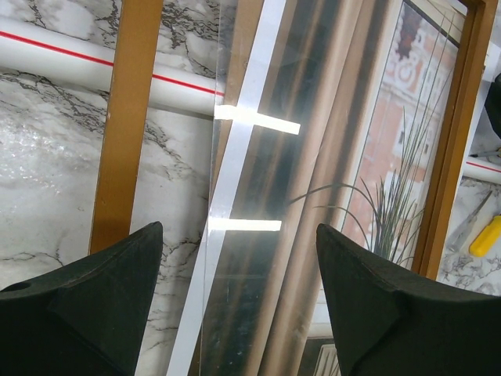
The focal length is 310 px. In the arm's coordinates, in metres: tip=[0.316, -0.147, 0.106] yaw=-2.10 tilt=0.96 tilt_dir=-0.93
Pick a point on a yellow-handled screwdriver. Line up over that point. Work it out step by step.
Yellow-handled screwdriver: pixel (486, 239)
Going straight down, the gripper lands at: (184, 214)
Gap right in the picture: about 0.431 m
Gap up in the picture: about -0.052 m
Picture right, in the arm's axes = (cos(yaw), sin(yaw)) = (cos(-2.10), sin(-2.10)) = (-0.505, -0.863)
Picture up, in the arm's axes = (-sin(yaw), cos(yaw)) = (0.863, -0.505)
Move = gap right * picture right + gap up * picture up = 0.431 * (-0.505, -0.863) + (-0.052) * (0.863, -0.505) = (-0.263, -0.346) m
Target = tip + move = (0.316, -0.147) + (-0.263, -0.346) = (0.053, -0.493) m
Distance to move = sqrt((-0.263)^2 + (-0.346)^2) = 0.435 m
Lined up before the move (within 0.02 m)? 0.435 >= 0.02, so no
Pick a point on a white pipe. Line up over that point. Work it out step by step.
White pipe: pixel (477, 168)
Going straight down, the gripper lands at: (184, 214)
Gap right in the picture: about 0.364 m
Gap up in the picture: about 0.045 m
Picture right, in the arm's axes = (cos(yaw), sin(yaw)) = (cos(-2.10), sin(-2.10)) = (-0.505, -0.863)
Picture up, in the arm's axes = (-sin(yaw), cos(yaw)) = (0.863, -0.505)
Move = gap right * picture right + gap up * picture up = 0.364 * (-0.505, -0.863) + 0.045 * (0.863, -0.505) = (-0.145, -0.337) m
Target = tip + move = (0.316, -0.147) + (-0.145, -0.337) = (0.171, -0.484) m
Distance to move = sqrt((-0.145)^2 + (-0.337)^2) = 0.367 m
Lined up before the move (within 0.02 m)? 0.367 >= 0.02, so no
